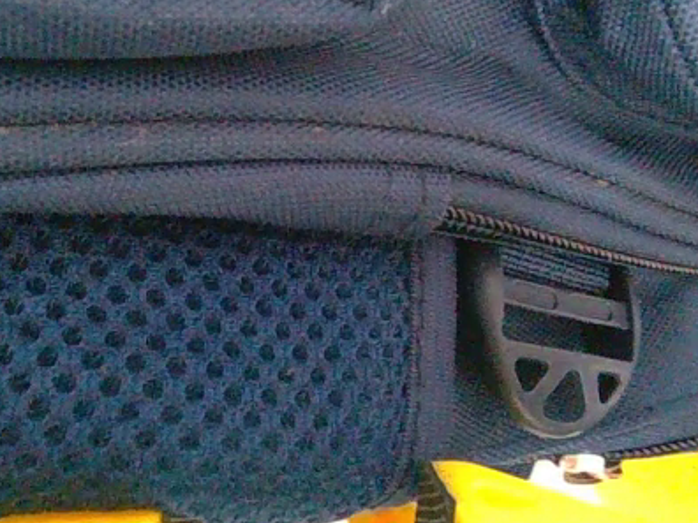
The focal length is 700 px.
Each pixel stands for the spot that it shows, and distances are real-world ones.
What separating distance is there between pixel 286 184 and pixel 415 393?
1.40 inches

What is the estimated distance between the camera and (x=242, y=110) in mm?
76

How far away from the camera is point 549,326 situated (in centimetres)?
11.3

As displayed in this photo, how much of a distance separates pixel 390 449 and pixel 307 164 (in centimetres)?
4.0

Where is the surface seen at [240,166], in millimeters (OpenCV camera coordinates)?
(-13, -11, 79)

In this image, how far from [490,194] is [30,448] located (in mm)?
64

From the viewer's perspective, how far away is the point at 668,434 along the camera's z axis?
0.420 feet

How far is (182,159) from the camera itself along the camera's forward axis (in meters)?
0.076

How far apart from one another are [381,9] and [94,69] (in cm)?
3.1

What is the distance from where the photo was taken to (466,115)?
88 millimetres

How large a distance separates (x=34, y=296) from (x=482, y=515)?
0.056 meters

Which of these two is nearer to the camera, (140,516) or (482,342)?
(140,516)

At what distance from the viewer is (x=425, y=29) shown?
8.5 cm

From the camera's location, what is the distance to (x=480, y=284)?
10.4cm

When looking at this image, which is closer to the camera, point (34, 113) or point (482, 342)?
point (34, 113)

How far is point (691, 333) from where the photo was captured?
0.418 feet

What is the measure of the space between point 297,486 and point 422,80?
0.053 meters

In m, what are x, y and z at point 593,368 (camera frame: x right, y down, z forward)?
(0.038, 0.017, 0.110)

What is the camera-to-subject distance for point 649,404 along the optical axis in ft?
0.406

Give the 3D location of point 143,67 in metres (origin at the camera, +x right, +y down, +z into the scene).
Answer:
(-0.021, -0.020, 0.070)
